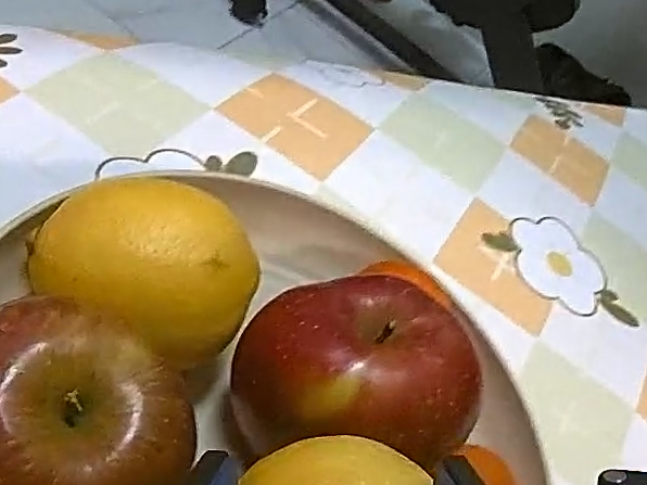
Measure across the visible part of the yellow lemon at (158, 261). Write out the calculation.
Real size ≈ 5.8 cm
Edges: (58, 208), (246, 308)
Size in the image = √((246 − 58)² + (308 − 208)²) = 213 px
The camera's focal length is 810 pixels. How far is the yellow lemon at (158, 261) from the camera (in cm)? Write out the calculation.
Depth = focal length × real size ÷ size in the image = 810 × 5.8 ÷ 213 = 22.1 cm
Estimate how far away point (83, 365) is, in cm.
17.1
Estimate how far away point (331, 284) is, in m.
0.220
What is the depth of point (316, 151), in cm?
33.9
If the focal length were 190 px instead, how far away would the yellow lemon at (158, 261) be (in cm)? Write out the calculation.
Depth = focal length × real size ÷ size in the image = 190 × 5.8 ÷ 213 = 5.2 cm
